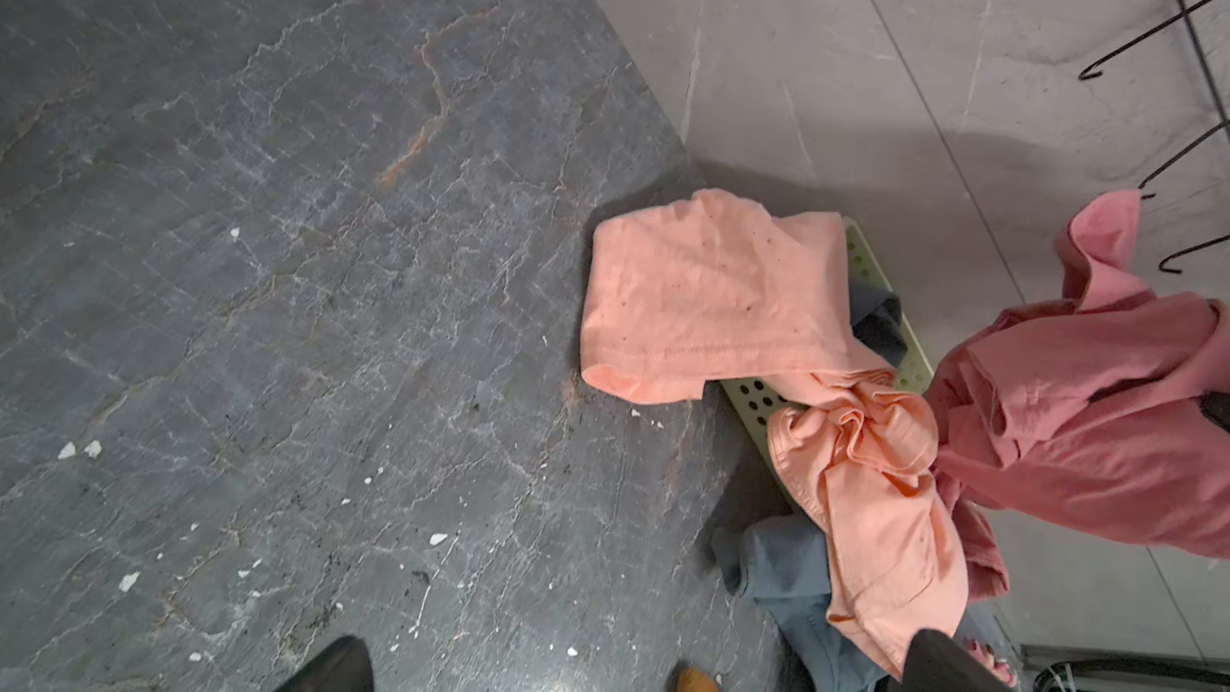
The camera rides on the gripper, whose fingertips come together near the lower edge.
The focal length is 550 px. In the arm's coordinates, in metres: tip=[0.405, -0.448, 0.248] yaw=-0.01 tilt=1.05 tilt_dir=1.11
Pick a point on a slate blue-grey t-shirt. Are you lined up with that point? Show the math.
Slate blue-grey t-shirt: pixel (789, 578)
Going straight down, the gripper lands at: (342, 647)
Offset right in the image ≈ 0.264 m
Offset up in the image ≈ 0.034 m
Image right, in the arm's axes = (cos(yaw), sin(yaw)) = (cos(-0.01), sin(-0.01)) = (1.000, -0.010)
Image up, in the arm's axes = (-sin(yaw), cos(yaw)) = (0.010, 1.000)
Move = offset right × image right + offset up × image up = 0.264 × (1.000, -0.010) + 0.034 × (0.010, 1.000) = (0.264, 0.031) m
Goal = tip + move = (0.405, -0.448) + (0.264, 0.031) = (0.669, -0.417) m
Length of the move = √(0.264² + 0.031²) = 0.266 m
Lined up (within 0.02 m)? 0.266 ≥ 0.02, so no
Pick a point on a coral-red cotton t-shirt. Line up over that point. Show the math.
Coral-red cotton t-shirt: pixel (1110, 436)
Going straight down, the gripper lands at: (342, 647)
Offset right in the image ≈ 0.349 m
Offset up in the image ≈ 0.098 m
Image right, in the arm's axes = (cos(yaw), sin(yaw)) = (cos(-0.01), sin(-0.01)) = (1.000, -0.010)
Image up, in the arm's axes = (-sin(yaw), cos(yaw)) = (0.010, 1.000)
Move = offset right × image right + offset up × image up = 0.349 × (1.000, -0.010) + 0.098 × (0.010, 1.000) = (0.350, 0.095) m
Goal = tip + move = (0.405, -0.448) + (0.350, 0.095) = (0.755, -0.353) m
Length of the move = √(0.350² + 0.095²) = 0.363 m
Already lined up (within 0.02 m)? 0.363 ≥ 0.02, so no
